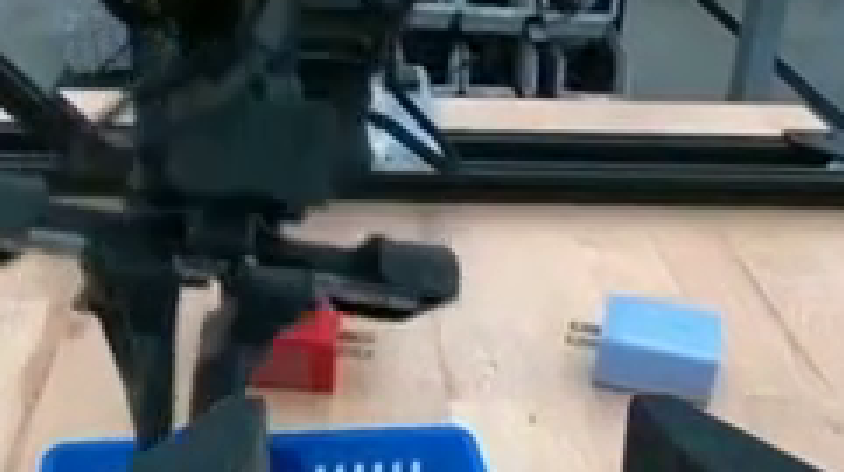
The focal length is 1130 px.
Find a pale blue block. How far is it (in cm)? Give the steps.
Position in the image: (660, 351)
Opposite edges: (602, 339), (719, 358)
Span in the image = √((719 - 602)² + (358 - 339)²) = 119 px
Real span ≈ 5.2 cm
Depth = focal length · real span / span in the image = 1130 · 5.2 / 119 = 49.4 cm
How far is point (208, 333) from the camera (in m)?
0.388
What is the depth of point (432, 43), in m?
2.220
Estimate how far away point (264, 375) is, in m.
0.515
